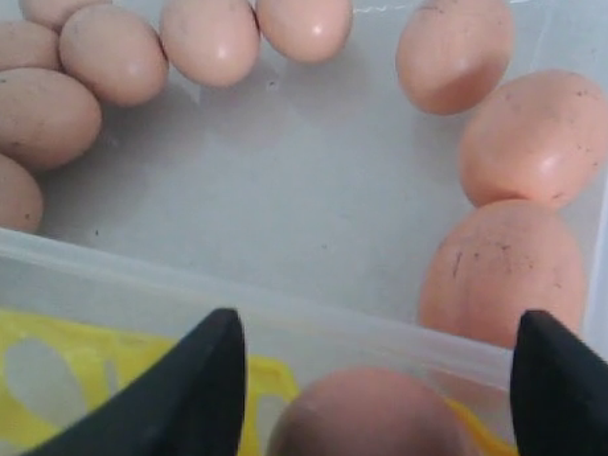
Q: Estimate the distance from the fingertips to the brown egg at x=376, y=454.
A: 0.017m
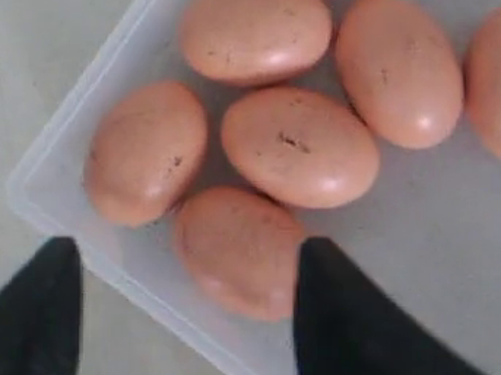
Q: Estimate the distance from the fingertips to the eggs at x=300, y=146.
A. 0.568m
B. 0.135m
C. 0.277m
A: B
